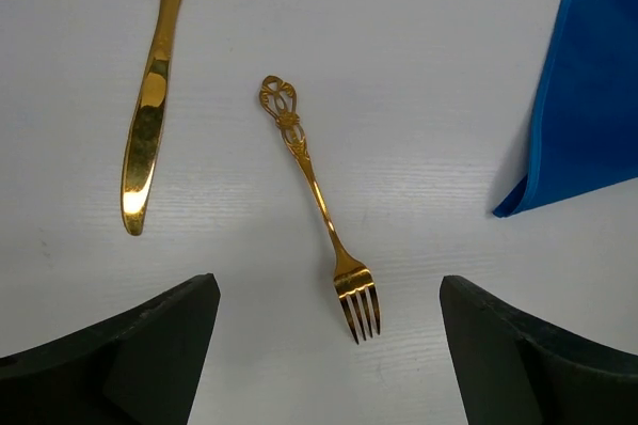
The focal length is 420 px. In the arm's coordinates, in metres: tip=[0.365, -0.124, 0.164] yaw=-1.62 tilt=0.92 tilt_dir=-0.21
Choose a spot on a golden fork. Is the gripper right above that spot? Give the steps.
Golden fork: pixel (354, 284)
Going straight down, the gripper lands at: (294, 264)
Error right in the picture: about 0.040 m
Error up in the picture: about -0.013 m
Picture right, in the arm's axes = (cos(yaw), sin(yaw)) = (cos(-1.62), sin(-1.62)) = (-0.049, -0.999)
Picture up, in the arm's axes = (-sin(yaw), cos(yaw)) = (0.999, -0.049)
Move = error right * picture right + error up * picture up = 0.040 * (-0.049, -0.999) + (-0.013) * (0.999, -0.049) = (-0.015, -0.039) m
Target = tip + move = (0.365, -0.124) + (-0.015, -0.039) = (0.350, -0.163) m
Distance to move = sqrt((-0.015)^2 + (-0.039)^2) = 0.042 m
Lined up (within 0.02 m)? 0.042 >= 0.02, so no
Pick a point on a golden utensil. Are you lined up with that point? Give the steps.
Golden utensil: pixel (147, 119)
Going straight down, the gripper lands at: (294, 264)
Error right in the picture: about -0.096 m
Error up in the picture: about 0.097 m
Picture right, in the arm's axes = (cos(yaw), sin(yaw)) = (cos(-1.62), sin(-1.62)) = (-0.049, -0.999)
Picture up, in the arm's axes = (-sin(yaw), cos(yaw)) = (0.999, -0.049)
Move = error right * picture right + error up * picture up = -0.096 * (-0.049, -0.999) + 0.097 * (0.999, -0.049) = (0.102, 0.091) m
Target = tip + move = (0.365, -0.124) + (0.102, 0.091) = (0.467, -0.033) m
Distance to move = sqrt(0.102^2 + 0.091^2) = 0.137 m
Lined up (within 0.02 m)? 0.137 >= 0.02, so no
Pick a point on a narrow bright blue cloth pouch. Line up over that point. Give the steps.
Narrow bright blue cloth pouch: pixel (608, 108)
Going straight down, the gripper lands at: (294, 264)
Error right in the picture: about 0.258 m
Error up in the picture: about 0.125 m
Picture right, in the arm's axes = (cos(yaw), sin(yaw)) = (cos(-1.62), sin(-1.62)) = (-0.049, -0.999)
Picture up, in the arm's axes = (-sin(yaw), cos(yaw)) = (0.999, -0.049)
Move = error right * picture right + error up * picture up = 0.258 * (-0.049, -0.999) + 0.125 * (0.999, -0.049) = (0.112, -0.264) m
Target = tip + move = (0.365, -0.124) + (0.112, -0.264) = (0.477, -0.388) m
Distance to move = sqrt(0.112^2 + (-0.264)^2) = 0.287 m
Lined up already (within 0.02 m)? 0.287 >= 0.02, so no
